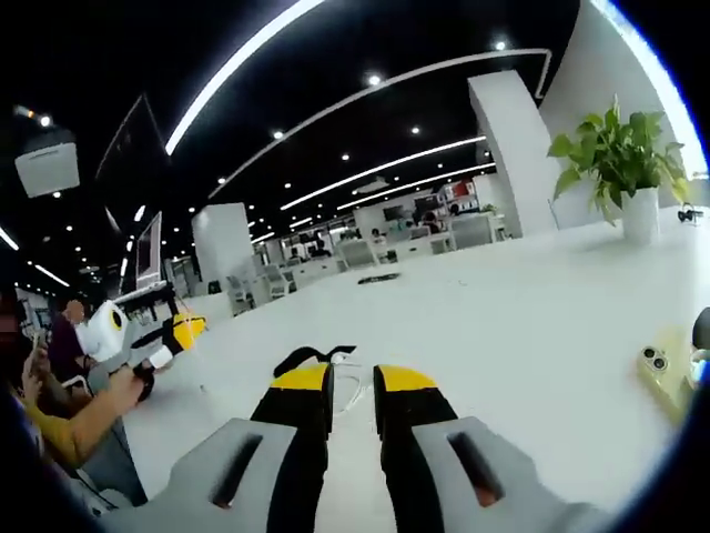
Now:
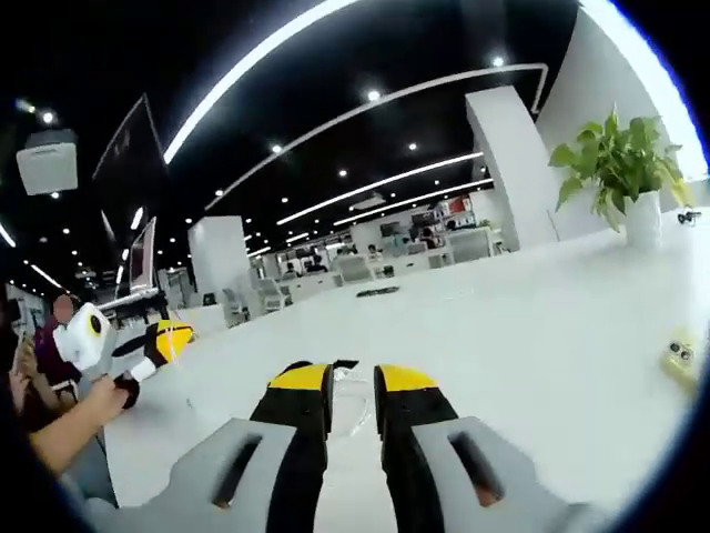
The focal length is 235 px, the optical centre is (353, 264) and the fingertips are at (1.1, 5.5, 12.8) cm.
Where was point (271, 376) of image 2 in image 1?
[275, 364]
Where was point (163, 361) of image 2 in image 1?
[180, 349]
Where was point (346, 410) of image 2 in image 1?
[343, 390]
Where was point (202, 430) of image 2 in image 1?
[216, 412]
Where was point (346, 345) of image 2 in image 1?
[347, 331]
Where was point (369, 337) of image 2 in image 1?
[370, 323]
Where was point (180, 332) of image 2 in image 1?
[193, 323]
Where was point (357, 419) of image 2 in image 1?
[352, 396]
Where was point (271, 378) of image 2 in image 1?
[274, 367]
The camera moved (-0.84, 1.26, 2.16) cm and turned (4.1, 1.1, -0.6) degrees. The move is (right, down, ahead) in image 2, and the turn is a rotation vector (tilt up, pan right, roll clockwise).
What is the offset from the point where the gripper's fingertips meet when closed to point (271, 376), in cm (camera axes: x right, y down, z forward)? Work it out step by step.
In image 1: (275, 364)
Lens distortion: too large to triangulate
Estimated depth ≈ 28.7 cm
Right of the camera ≈ -11.4 cm
Down from the camera ≈ 15.7 cm
Offset = (right, down, depth) − fingertips = (-11.4, 15.7, 28.7) − (1.1, 5.5, 12.8) = (-12.5, 10.2, 15.9) cm
If I closed now, would that point be between the fingertips? no
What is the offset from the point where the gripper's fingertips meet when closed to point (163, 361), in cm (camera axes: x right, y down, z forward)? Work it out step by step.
In image 1: (180, 349)
Lens distortion: too large to triangulate
Estimated depth ≈ 19.2 cm
Right of the camera ≈ -22.4 cm
Down from the camera ≈ 11.5 cm
Offset = (right, down, depth) − fingertips = (-22.4, 11.5, 19.2) − (1.1, 5.5, 12.8) = (-23.5, 6.0, 6.4) cm
If I closed now, would that point be between the fingertips? no
